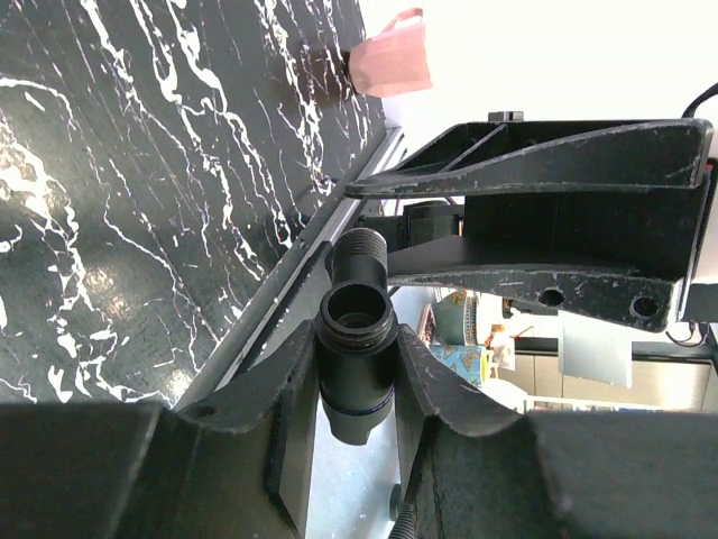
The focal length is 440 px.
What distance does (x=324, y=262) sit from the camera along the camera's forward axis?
51.8 cm

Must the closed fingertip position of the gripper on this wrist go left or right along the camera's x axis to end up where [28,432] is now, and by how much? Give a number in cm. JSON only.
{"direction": "left", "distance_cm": 2.3}

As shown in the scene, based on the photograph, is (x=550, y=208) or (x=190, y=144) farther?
(x=190, y=144)

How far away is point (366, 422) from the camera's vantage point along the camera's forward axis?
14.5 cm

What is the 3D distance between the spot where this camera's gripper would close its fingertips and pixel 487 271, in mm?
62

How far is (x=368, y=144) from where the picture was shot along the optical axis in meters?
0.662

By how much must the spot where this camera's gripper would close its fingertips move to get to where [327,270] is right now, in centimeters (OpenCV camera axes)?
(-3.8, -2.4, 37.2)

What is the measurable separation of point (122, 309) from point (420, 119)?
66.1 cm

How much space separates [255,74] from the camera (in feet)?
1.318

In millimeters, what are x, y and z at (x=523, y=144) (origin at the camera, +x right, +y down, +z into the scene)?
(72, -57, 192)

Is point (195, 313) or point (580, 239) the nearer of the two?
point (580, 239)

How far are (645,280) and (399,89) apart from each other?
0.497 meters

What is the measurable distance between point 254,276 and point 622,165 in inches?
12.21

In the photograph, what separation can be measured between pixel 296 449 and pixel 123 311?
9.11 inches

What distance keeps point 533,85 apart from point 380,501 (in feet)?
2.296

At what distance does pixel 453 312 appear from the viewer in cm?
95.9

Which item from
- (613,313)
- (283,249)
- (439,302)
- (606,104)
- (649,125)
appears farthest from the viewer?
(439,302)

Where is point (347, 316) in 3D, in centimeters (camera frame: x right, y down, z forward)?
(-0.4, 1.3, 13.4)

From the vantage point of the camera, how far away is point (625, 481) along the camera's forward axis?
0.031m

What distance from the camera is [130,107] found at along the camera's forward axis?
27.9cm

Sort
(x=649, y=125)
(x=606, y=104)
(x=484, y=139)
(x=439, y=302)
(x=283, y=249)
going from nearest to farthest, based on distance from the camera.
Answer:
(x=649, y=125), (x=484, y=139), (x=283, y=249), (x=606, y=104), (x=439, y=302)

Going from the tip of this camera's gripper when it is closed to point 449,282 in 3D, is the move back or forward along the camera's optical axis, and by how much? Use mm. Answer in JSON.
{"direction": "forward", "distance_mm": 29}

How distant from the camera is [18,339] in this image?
0.711 ft

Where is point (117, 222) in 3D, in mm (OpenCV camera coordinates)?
(-150, -31, 269)

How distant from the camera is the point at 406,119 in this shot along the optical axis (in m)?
0.806

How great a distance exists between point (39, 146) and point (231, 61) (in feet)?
0.635

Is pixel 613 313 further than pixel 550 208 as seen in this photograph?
No
